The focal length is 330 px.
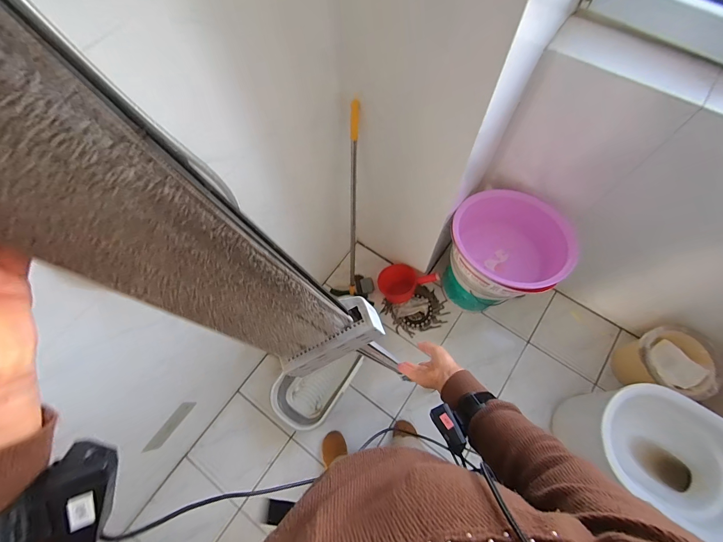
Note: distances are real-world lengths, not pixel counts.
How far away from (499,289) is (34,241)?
1.044 metres

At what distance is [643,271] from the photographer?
1.218 m

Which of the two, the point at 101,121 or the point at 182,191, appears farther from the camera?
the point at 182,191

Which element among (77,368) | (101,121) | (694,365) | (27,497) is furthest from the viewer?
(694,365)

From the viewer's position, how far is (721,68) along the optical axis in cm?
70.6

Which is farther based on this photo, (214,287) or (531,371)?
(531,371)

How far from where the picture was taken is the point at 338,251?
4.791 ft

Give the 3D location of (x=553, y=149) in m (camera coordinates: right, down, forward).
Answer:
(0.623, -0.395, 1.060)

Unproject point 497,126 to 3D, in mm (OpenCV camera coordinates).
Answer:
(451, -479, 1083)

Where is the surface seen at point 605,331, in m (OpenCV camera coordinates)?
(1.083, 0.267, 1.449)

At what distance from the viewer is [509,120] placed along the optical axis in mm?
1035

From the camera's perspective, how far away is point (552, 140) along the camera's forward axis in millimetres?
1032

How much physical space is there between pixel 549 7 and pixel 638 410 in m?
1.237

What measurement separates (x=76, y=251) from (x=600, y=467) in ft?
5.287

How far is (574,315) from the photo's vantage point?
1.490 metres

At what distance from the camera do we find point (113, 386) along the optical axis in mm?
988

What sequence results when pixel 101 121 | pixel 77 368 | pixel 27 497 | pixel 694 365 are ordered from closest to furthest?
pixel 101 121
pixel 27 497
pixel 77 368
pixel 694 365

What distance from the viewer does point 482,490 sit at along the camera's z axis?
0.277m

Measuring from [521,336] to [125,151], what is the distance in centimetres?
157.6

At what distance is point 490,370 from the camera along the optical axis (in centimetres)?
141.3

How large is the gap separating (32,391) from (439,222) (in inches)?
41.94

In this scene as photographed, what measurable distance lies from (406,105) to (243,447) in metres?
1.397

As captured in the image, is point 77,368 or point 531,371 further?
point 531,371
